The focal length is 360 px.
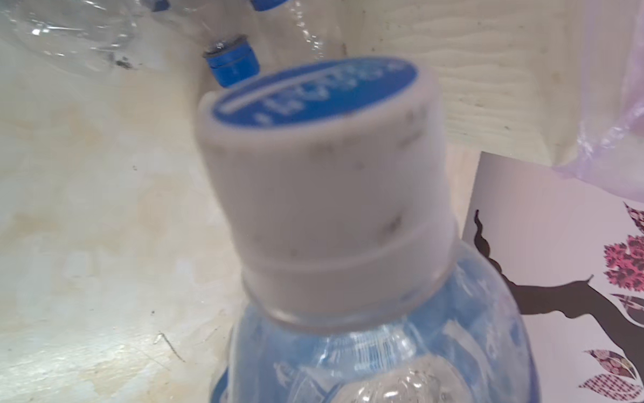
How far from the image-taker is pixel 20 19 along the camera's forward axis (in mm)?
177

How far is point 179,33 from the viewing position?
26.5 centimetres

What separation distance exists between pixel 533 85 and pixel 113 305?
32.0 cm

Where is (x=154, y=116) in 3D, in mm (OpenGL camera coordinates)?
(-106, 51, -264)

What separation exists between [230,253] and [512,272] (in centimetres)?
55.8

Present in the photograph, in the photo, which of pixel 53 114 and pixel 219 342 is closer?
pixel 53 114

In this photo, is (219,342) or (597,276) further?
(597,276)

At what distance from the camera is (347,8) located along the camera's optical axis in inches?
13.59

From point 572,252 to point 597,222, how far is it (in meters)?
0.064

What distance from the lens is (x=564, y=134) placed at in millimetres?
228

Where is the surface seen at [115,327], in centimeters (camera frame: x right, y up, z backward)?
(-13.8, -8.1, -27.3)

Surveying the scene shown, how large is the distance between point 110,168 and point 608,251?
2.233ft

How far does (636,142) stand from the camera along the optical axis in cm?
19.7

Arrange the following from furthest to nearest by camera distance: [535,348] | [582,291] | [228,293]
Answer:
[535,348], [582,291], [228,293]

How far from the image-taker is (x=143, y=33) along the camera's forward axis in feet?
0.823

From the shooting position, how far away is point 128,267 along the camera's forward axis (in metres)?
0.271

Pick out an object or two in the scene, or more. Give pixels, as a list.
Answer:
- white cap (325, 180)

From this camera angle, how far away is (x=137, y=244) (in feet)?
0.894
